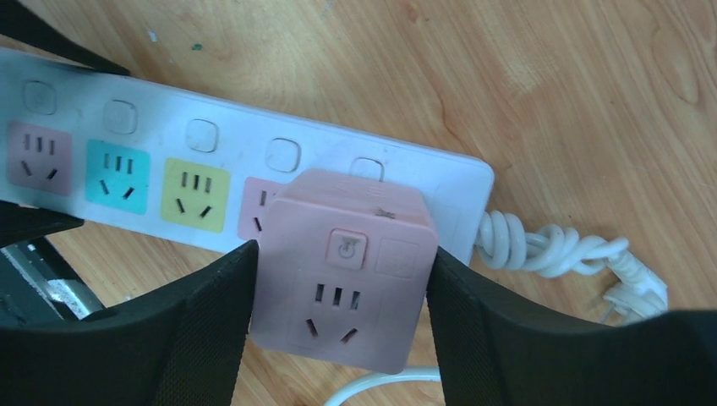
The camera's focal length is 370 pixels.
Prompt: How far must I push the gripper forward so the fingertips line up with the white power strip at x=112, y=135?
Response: 59 millimeters

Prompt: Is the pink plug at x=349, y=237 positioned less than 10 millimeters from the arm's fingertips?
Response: nope

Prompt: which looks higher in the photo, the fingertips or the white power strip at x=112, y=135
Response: the white power strip at x=112, y=135

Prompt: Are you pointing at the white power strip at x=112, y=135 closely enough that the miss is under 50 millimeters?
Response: nope

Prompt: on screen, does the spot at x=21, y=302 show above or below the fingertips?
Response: below

